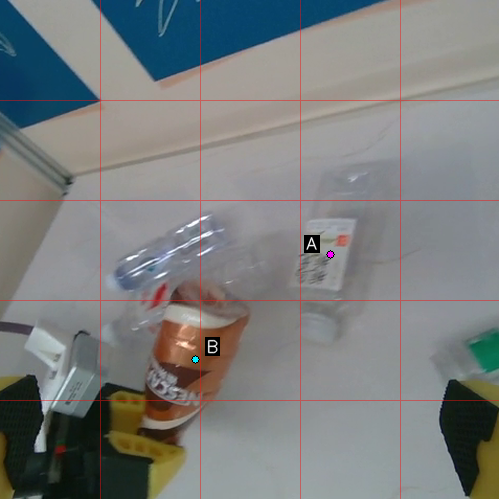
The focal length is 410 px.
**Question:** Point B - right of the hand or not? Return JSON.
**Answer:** {"answer": false}

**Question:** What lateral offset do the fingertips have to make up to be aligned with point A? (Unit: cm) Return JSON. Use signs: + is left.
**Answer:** {"left_cm": -9.1}

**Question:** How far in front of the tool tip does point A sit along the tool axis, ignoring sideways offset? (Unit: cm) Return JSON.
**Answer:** {"answer_cm": 29.9}

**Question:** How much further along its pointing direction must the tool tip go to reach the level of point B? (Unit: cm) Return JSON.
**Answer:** {"answer_cm": 14.5}

